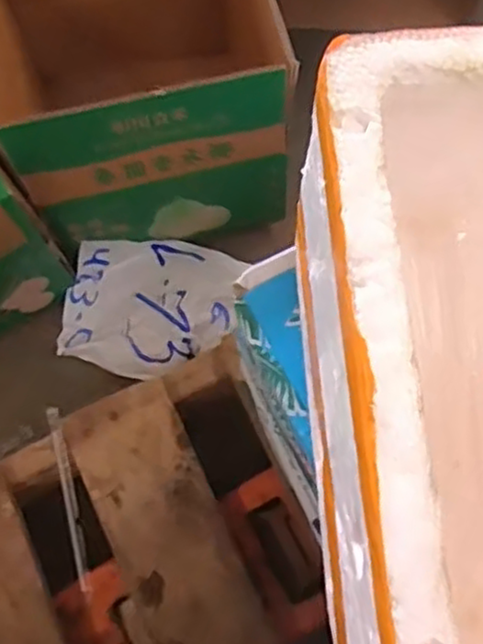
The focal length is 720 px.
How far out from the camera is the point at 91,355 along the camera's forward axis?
865 millimetres

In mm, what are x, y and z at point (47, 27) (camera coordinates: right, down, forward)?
(-240, -363, 870)

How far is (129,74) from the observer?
0.98m

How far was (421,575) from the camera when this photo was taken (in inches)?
8.76

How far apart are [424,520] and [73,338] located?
0.70 meters

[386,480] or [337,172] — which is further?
[337,172]

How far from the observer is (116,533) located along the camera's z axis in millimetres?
715

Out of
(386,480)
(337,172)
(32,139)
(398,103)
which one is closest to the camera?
(386,480)

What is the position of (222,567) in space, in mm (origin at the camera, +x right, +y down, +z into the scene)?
(-18, 239, 720)

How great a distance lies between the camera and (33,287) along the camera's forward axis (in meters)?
0.80

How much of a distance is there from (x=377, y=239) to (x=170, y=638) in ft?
1.83

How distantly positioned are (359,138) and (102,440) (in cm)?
54.7

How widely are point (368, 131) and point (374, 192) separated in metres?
0.03

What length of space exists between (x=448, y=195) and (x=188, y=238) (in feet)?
1.78

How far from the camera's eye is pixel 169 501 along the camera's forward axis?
2.345ft

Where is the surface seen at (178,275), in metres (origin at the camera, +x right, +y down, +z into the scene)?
(-0.074, -0.055, 0.850)

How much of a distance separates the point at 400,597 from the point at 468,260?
19.7 centimetres

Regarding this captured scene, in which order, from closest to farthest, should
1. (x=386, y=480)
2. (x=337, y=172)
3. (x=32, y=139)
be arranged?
1. (x=386, y=480)
2. (x=337, y=172)
3. (x=32, y=139)

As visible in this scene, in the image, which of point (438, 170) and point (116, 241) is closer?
point (438, 170)

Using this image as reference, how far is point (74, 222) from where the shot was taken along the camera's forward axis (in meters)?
0.80

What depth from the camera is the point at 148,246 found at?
0.86m

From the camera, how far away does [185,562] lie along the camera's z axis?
0.71 metres

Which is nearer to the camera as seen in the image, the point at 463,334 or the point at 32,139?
the point at 463,334
